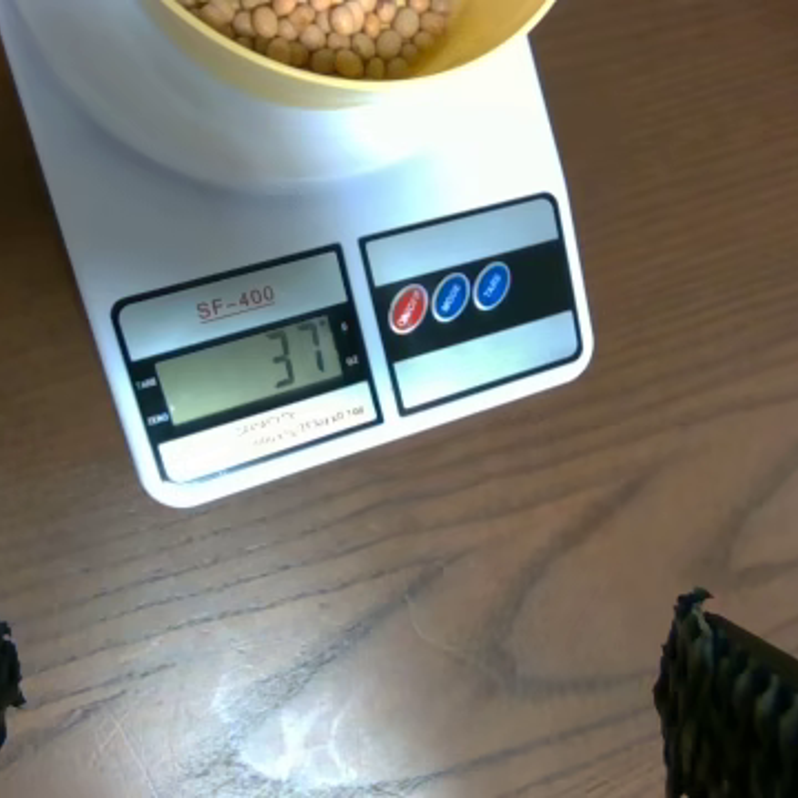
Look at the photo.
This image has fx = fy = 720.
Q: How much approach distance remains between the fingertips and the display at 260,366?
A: 12.0 cm
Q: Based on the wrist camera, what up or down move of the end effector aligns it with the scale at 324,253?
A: 1.8 cm up
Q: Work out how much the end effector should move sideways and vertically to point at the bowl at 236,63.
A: 2.1 cm to the left and 6.9 cm up
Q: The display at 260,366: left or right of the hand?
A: left
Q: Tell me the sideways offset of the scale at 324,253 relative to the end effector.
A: 0.5 cm to the left
